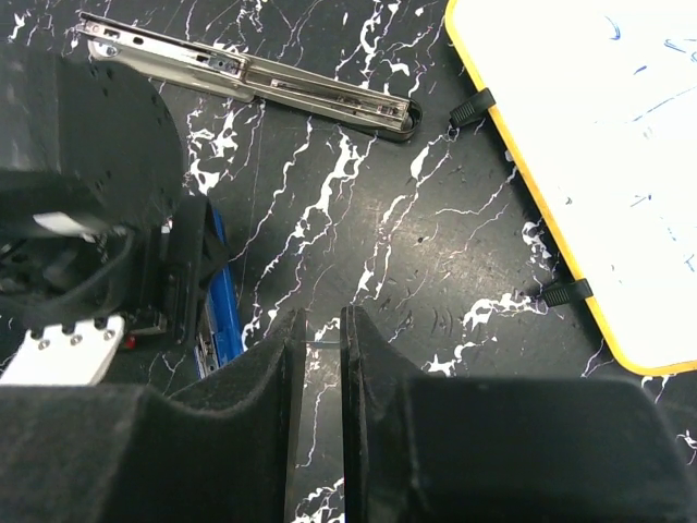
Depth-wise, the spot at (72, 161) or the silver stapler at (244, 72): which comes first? spot at (72, 161)
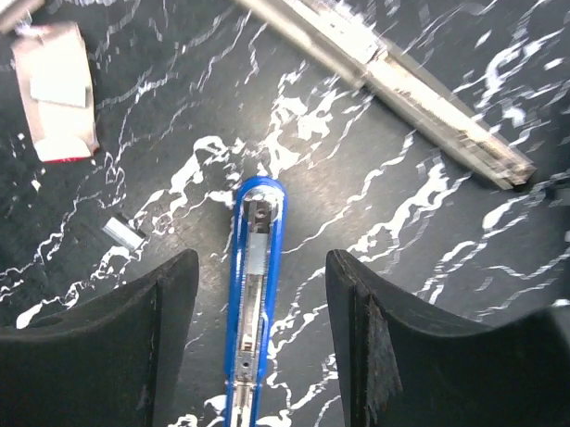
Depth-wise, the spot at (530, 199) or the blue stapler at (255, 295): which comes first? blue stapler at (255, 295)
